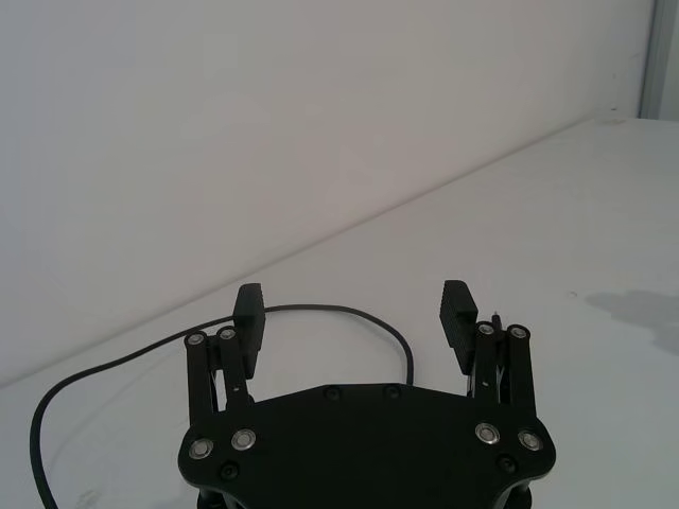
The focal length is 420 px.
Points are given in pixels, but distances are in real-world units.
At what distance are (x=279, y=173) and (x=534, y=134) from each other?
0.44m

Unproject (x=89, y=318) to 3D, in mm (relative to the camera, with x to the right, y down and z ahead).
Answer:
(-247, 62, 411)

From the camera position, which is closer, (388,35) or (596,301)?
(596,301)

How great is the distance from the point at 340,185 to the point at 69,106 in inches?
11.20

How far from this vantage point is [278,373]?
1.149 ft

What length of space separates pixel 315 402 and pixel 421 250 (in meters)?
0.38

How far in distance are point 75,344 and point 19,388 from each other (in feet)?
0.19

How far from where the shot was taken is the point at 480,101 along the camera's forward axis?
1.900ft

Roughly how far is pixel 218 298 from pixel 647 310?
1.303 feet

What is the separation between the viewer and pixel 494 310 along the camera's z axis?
357mm

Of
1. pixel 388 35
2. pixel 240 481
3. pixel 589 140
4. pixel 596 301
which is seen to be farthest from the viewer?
pixel 589 140

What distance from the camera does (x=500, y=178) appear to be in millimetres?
574

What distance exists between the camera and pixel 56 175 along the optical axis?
1.152ft

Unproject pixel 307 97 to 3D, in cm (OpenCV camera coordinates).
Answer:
(-3.3, -17.0, 44.5)

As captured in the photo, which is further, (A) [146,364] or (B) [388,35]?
(B) [388,35]

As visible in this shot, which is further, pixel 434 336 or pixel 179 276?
pixel 179 276

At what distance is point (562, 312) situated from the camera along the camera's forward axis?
0.33m

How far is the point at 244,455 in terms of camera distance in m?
0.10

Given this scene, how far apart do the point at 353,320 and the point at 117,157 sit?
26.0cm

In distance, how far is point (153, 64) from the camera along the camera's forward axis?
358 mm

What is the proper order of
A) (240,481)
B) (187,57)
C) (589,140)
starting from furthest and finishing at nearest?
(589,140) > (187,57) > (240,481)

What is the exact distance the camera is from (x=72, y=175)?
357mm

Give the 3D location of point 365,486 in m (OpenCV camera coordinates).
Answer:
(0.006, 0.050, 0.090)
